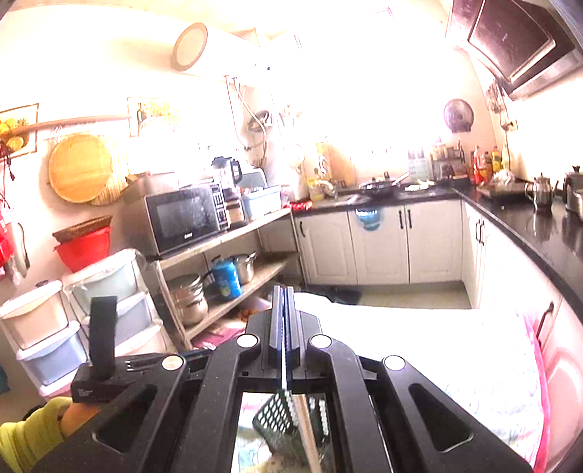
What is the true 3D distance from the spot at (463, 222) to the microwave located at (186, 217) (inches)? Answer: 63.8 inches
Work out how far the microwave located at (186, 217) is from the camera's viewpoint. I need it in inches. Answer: 40.5 inches
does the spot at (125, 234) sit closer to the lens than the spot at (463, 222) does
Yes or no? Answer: Yes
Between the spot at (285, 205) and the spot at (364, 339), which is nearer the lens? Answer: The spot at (364, 339)
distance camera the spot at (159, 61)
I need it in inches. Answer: 45.9 inches
